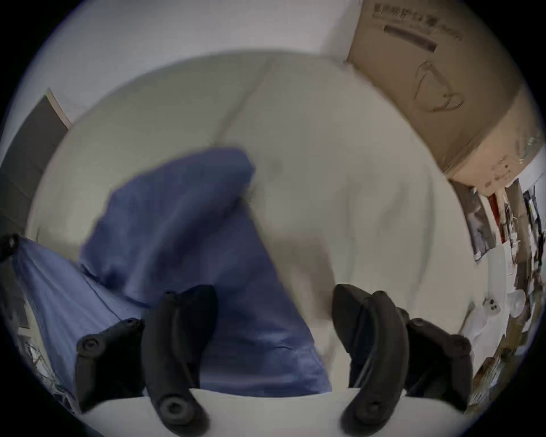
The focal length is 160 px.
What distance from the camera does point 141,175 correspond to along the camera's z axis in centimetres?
12.6

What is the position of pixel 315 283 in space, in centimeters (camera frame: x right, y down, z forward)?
(2.9, 4.4, 10.2)

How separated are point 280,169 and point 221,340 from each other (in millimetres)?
141

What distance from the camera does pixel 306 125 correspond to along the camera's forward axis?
16.2cm

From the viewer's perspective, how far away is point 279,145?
14.6cm

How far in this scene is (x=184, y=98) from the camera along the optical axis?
18.0 cm

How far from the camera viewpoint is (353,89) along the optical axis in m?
0.230

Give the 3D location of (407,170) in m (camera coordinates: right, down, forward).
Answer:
(0.174, -0.062, 0.155)

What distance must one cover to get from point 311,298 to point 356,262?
0.143 ft

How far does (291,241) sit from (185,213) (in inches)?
3.28

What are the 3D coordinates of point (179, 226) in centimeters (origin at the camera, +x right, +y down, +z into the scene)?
(-7.2, 0.6, 11.1)

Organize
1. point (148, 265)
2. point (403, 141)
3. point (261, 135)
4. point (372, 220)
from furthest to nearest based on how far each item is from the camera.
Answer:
point (403, 141)
point (261, 135)
point (372, 220)
point (148, 265)

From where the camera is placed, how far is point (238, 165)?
13.5 cm

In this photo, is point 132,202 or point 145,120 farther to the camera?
point 145,120

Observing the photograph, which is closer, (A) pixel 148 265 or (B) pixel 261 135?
(A) pixel 148 265

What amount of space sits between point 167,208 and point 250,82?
9.34 inches

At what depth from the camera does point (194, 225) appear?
0.115 m

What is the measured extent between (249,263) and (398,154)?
228 mm

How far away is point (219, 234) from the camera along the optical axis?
117 mm

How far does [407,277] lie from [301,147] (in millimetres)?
159

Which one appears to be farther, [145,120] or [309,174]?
[145,120]

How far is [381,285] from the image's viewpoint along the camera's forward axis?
0.338ft

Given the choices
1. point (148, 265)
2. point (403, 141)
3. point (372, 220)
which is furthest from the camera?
point (403, 141)
